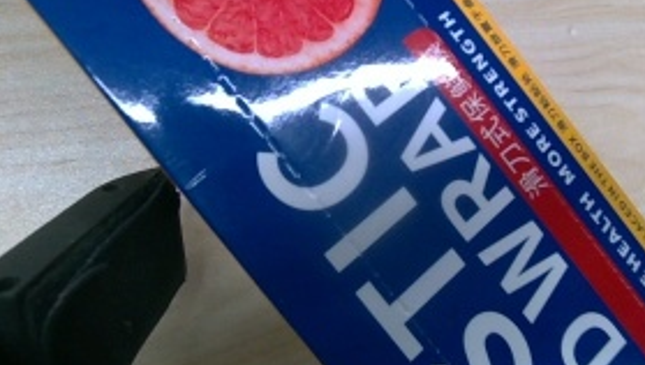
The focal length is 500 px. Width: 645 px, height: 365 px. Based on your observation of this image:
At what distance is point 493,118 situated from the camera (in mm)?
67

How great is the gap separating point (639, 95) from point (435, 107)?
0.110 metres

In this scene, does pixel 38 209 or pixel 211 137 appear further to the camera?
pixel 38 209

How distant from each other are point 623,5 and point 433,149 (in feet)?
0.396

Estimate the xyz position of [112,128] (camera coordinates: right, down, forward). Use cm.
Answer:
(-4.4, -1.2, 11.0)

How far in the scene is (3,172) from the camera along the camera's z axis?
0.106 metres

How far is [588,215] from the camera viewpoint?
68 mm

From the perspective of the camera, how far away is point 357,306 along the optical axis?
0.062 m

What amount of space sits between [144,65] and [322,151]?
0.023 meters

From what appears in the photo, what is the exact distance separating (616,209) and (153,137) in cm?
6.0

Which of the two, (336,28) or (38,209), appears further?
(38,209)

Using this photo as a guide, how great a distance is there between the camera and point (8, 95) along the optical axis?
10.8 cm

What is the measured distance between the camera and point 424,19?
67 mm

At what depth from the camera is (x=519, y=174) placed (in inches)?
2.64

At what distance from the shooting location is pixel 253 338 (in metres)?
0.111

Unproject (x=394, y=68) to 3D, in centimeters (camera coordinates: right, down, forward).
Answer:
(1.0, -1.5, 6.6)

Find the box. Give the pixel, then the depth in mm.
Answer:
(373, 160), 64 mm

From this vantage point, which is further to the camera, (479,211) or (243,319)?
(243,319)
